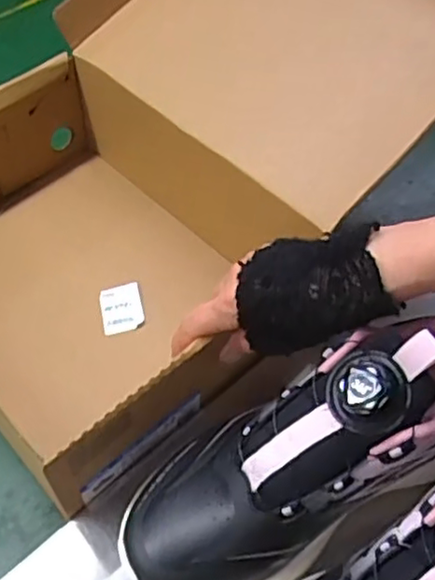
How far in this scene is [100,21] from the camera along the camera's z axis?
0.574 metres

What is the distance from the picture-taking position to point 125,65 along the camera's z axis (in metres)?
0.542

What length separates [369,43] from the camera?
1.720 feet

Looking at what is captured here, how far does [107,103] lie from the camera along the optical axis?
0.585 meters

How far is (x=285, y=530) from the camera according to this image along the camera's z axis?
0.366 metres

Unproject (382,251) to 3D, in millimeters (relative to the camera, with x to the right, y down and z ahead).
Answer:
(93, -23, 372)

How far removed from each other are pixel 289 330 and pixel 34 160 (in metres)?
0.364

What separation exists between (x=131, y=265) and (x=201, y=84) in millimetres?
174

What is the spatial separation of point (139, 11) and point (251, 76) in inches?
5.09

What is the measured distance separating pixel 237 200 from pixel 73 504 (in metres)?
0.253

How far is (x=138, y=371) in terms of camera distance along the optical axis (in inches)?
20.80

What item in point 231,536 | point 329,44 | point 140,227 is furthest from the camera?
point 140,227

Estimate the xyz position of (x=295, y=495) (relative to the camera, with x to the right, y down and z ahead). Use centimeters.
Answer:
(4.1, 11.0, 35.7)

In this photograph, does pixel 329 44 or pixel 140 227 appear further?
pixel 140 227

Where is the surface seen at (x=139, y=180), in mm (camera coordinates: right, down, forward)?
(-78, -110, 625)

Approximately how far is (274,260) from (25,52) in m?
0.615

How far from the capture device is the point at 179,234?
60.4cm

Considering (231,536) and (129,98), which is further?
(129,98)

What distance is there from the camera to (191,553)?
36.7 centimetres

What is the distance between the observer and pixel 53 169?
0.649m

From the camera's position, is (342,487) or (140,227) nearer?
(342,487)

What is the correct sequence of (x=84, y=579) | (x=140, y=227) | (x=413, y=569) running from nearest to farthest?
(x=413, y=569) → (x=84, y=579) → (x=140, y=227)

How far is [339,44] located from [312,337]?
0.896ft
